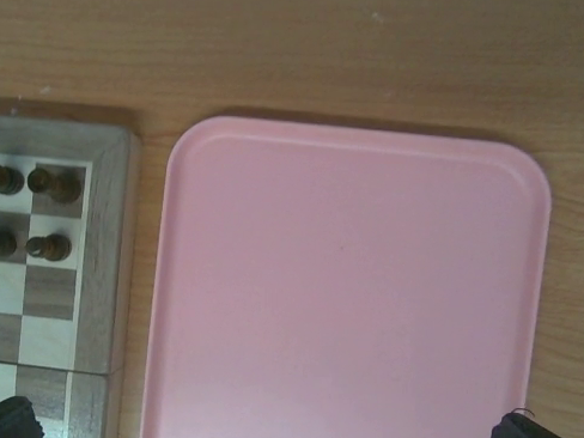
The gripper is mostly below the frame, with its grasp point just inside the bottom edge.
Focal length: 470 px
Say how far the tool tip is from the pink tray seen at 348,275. Estimated at 19.5 centimeters.
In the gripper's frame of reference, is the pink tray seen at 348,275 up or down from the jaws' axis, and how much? You'd move 5.4 centimeters down.
